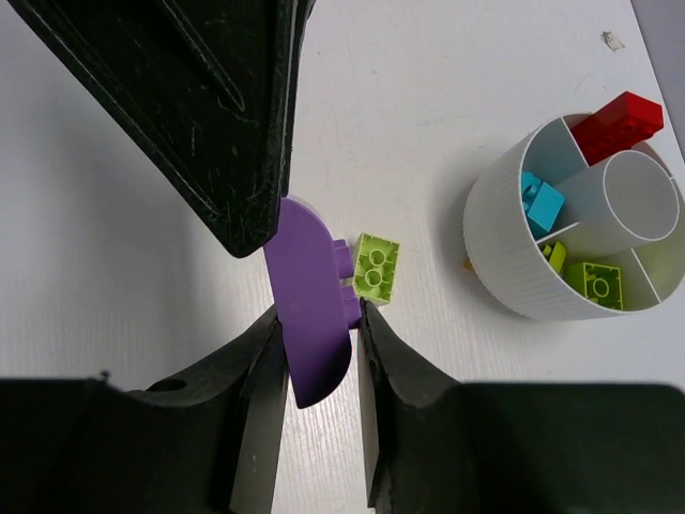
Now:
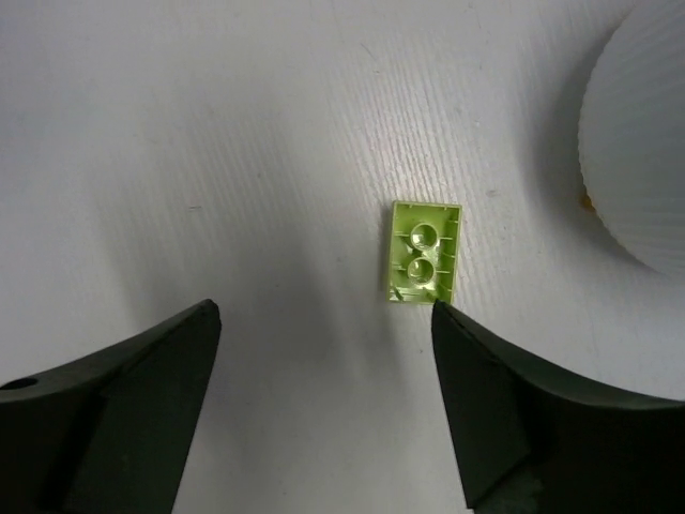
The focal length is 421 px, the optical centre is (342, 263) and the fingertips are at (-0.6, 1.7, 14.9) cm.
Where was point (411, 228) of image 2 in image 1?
[370, 251]
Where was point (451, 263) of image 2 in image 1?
[391, 278]
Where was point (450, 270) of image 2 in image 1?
[390, 282]
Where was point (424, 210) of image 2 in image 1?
[379, 241]
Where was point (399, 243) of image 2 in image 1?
[362, 259]
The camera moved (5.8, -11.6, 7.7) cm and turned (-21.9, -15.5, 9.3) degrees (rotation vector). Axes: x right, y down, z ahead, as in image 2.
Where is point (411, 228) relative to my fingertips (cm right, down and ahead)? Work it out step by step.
Match in image 1: (370, 251)
Lens distortion: small
Without the rotation = (370, 251) rotated by (21.9, 15.5, -9.3) degrees = (482, 58)
Shift in y = 58 - 228 = -170 px
Pixels from centre = 58 - 263 = -205 px
Depth = (focal length · move down - pixels from centre · move ahead) / shift = (421 · (-11.6) - (-205) · 7.7) / (-170) = (-4883.6 - (-1578.5)) / (-170) = -3305.1 / (-170) = 19.4 cm
Right of the camera = (x - centre x) · depth / focal length = (411 - 342) · 19.4 / 421 = 3.2 cm
Down from the camera = (y - centre y) · depth / focal length = (228 - 263) · 19.4 / 421 = -1.6 cm
From the fingertips = (right, down, depth) - fingertips = (3.2, -1.6, 19.4) - (-0.6, 1.7, 14.9) = (3.8, -3.3, 4.5) cm
Between the fingers? no
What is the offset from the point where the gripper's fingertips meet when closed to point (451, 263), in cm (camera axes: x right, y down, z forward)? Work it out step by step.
Match in image 1: (391, 278)
Lens distortion: small
Without the rotation = (391, 278) rotated by (21.9, 15.5, -9.3) degrees = (510, 85)
Shift in y = 85 - 263 = -178 px
Pixels from centre = 85 - 263 = -178 px
Depth = (focal length · move down - pixels from centre · move ahead) / shift = (421 · (-11.6) - (-178) · 7.7) / (-178) = (-4883.6 - (-1370.6)) / (-178) = -3513 / (-178) = 19.7 cm
Right of the camera = (x - centre x) · depth / focal length = (451 - 342) · 19.7 / 421 = 5.1 cm
Down from the camera = (y - centre y) · depth / focal length = (263 - 263) · 19.7 / 421 = 0.0 cm
From the fingertips = (right, down, depth) - fingertips = (5.1, 0.0, 19.7) - (-0.6, 1.7, 14.9) = (5.7, -1.7, 4.8) cm
Between the fingers? no
